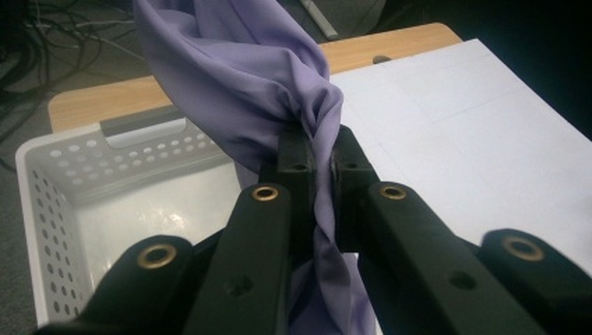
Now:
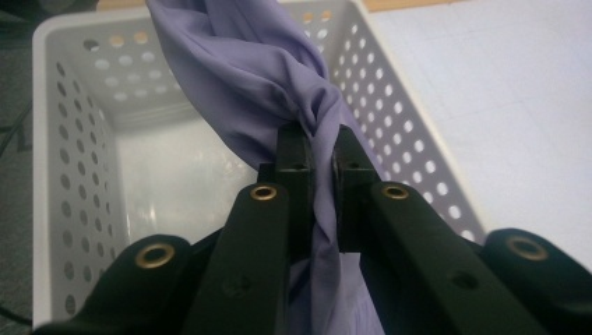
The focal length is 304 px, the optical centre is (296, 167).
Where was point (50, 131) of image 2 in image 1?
[35, 219]
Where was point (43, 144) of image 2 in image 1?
[32, 229]
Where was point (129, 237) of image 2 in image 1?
[92, 285]
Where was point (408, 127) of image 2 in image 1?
hidden
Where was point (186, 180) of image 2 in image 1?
[133, 236]
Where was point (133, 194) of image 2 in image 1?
[93, 252]
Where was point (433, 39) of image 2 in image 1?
hidden
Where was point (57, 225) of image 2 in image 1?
[46, 279]
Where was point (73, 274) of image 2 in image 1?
[59, 309]
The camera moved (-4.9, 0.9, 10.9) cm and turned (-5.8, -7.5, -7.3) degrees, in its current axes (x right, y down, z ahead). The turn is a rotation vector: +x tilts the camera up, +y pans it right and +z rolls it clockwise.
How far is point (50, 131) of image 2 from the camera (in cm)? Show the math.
In image 1: (35, 219)
Lens distortion: small
Corrected for the turn = (35, 219) rotated by (5.8, 7.5, 7.3) degrees = (97, 157)
Parallax in x = 97 − 50 = 47 px
Pixels from centre = 97 − 296 = -199 px
Depth = (focal length × move right − pixels from centre × move ahead) / parallax = (304 × (-4.9) − (-199) × 10.9) / 47 = (-1489.6 − (-2169.1)) / 47 = 679.5 / 47 = 14.5 cm
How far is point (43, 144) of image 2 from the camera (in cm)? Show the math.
In image 1: (32, 229)
Lens distortion: small
Corrected for the turn = (32, 229) rotated by (5.8, 7.5, 7.3) degrees = (94, 165)
Parallax in x = 94 − 43 = 51 px
Pixels from centre = 94 − 296 = -202 px
Depth = (focal length × move right − pixels from centre × move ahead) / parallax = (304 × (-4.9) − (-202) × 10.9) / 51 = (-1489.6 − (-2201.8)) / 51 = 712.2 / 51 = 14.0 cm
